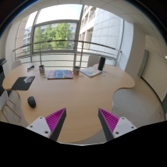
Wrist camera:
Does the dark mouse mat at (x=23, y=83) lie farther from the camera than the laptop at (x=93, y=70)? Format: JSON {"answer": false}
Tell me the distance from the viewpoint to the spot at pixel (x=69, y=83). [cm] Format: JSON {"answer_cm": 62.7}
Between the large curved wooden table at (x=80, y=94) and the spot at pixel (x=91, y=81), which is at greater depth? Format: JSON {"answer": "spot at pixel (x=91, y=81)"}
Would you say the spot at pixel (x=84, y=123) or the spot at pixel (x=123, y=58) is farther from the camera? Format: JSON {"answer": "spot at pixel (x=123, y=58)"}
Say the depth of the spot at pixel (x=76, y=102). [cm] Format: JSON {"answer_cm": 46.4}
Which one is farther, camera-wise: the spot at pixel (x=132, y=80) or the spot at pixel (x=77, y=92)? Format: JSON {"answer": "spot at pixel (x=132, y=80)"}
Please compute the straight-line distance between the large curved wooden table at (x=80, y=94) and the dark mouse mat at (x=23, y=83). [cm] Format: JSON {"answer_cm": 61.9}
Estimate, in the real 3D scene, the distance from the spot at pixel (x=76, y=102) to the spot at pixel (x=132, y=80). [cm] Format: JSON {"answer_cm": 105.2}
